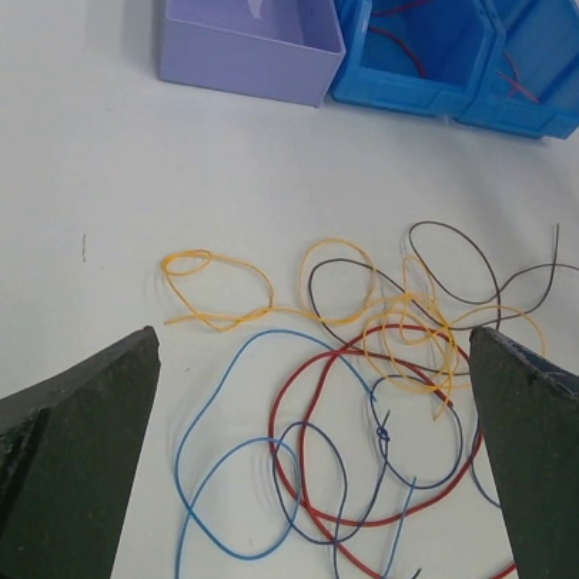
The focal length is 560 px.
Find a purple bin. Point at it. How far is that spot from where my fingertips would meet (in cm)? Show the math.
Where the fingertips would meet: pixel (311, 338), depth: about 14.9 cm
Purple bin: pixel (271, 14), depth: about 63.5 cm
Ahead = object depth - fingertip depth = 63.5 - 14.9 = 48.6 cm
Right of the fingertips: about -5.2 cm
Down from the fingertips: about -31.2 cm
Distance = sqrt(ahead^2 + right^2 + down^2) = sqrt(48.6^2 + (-5.2)^2 + (-31.2)^2) = 58.0 cm
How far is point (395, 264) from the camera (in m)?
0.519
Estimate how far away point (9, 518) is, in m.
0.077
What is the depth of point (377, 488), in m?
0.405
